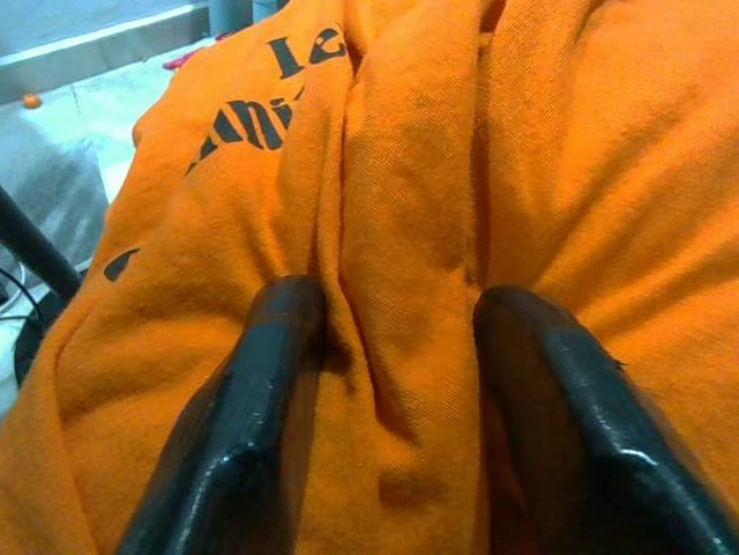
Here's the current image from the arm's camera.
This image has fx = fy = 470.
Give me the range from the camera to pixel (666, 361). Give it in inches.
Around 3.5 in.
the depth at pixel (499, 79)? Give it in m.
Around 0.102 m.
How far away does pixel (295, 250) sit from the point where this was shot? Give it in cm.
Around 10.8 cm.
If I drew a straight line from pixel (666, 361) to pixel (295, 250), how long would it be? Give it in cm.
Around 8.0 cm.
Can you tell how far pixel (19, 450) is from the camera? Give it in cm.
Around 9.5 cm.
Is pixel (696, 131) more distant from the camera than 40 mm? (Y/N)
Y.
